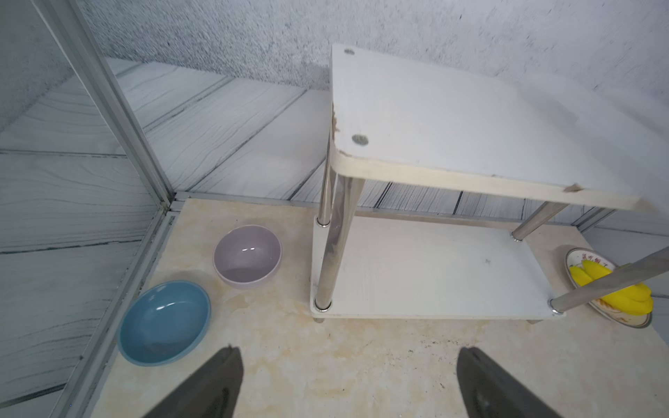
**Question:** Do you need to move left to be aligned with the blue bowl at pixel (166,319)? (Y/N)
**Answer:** Y.

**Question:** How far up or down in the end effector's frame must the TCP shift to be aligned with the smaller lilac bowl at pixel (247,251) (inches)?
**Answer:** down 6.4

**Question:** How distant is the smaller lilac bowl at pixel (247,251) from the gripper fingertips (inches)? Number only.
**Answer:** 15.7

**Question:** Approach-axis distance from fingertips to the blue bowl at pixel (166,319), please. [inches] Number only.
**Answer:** 8.0

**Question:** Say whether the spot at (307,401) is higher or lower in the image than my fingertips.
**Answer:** Lower.

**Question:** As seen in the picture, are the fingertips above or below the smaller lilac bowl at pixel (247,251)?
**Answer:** Below.

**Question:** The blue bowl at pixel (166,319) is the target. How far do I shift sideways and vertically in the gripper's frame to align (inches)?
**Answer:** left 11.1, down 8.3

